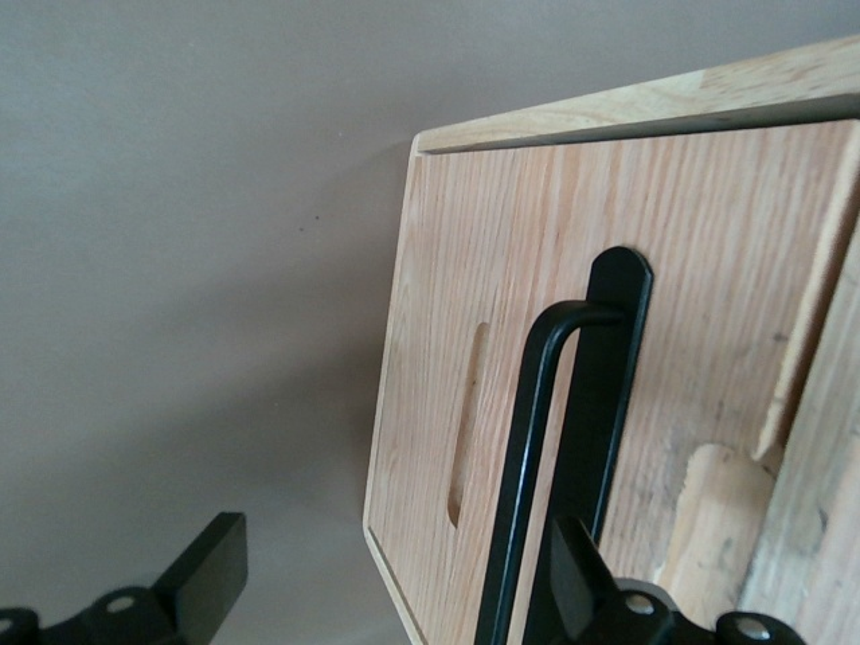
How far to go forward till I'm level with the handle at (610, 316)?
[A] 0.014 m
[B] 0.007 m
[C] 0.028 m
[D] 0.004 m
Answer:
C
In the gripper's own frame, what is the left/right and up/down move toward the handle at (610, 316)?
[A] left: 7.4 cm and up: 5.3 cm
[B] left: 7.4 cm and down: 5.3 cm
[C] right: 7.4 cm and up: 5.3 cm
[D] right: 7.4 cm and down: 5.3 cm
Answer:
C
